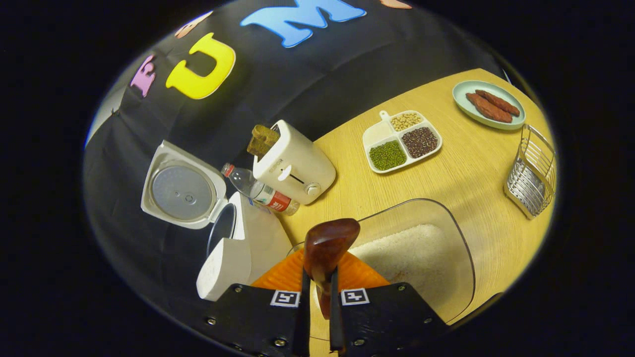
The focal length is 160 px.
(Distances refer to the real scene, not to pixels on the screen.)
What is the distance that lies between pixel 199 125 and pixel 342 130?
0.575 meters

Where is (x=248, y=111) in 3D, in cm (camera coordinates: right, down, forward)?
(-25.0, -29.0, 48.5)

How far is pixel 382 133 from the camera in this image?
34.0cm

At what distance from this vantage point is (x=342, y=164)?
401 mm

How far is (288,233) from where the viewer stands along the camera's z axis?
0.396 metres

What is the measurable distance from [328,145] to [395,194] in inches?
11.71

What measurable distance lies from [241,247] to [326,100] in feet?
1.695

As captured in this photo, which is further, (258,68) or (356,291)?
(258,68)

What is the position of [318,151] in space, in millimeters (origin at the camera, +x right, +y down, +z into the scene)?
(0, -80, 367)

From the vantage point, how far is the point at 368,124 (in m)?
0.407

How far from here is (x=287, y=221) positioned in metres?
0.423

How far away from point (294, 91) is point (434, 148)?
0.444 metres

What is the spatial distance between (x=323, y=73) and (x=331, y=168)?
0.348 meters

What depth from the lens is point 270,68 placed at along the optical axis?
362 millimetres

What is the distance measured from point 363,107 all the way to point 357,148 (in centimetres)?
22.9

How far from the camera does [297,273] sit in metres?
0.087

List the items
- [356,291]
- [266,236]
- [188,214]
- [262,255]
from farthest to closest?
1. [188,214]
2. [266,236]
3. [262,255]
4. [356,291]

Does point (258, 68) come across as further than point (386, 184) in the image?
Yes

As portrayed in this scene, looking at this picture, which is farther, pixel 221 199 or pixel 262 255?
pixel 221 199

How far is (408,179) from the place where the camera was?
0.256 metres

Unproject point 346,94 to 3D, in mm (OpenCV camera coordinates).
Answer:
(93, -328, 449)

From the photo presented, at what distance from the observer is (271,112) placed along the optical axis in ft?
1.638

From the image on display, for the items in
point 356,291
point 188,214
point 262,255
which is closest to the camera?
point 356,291
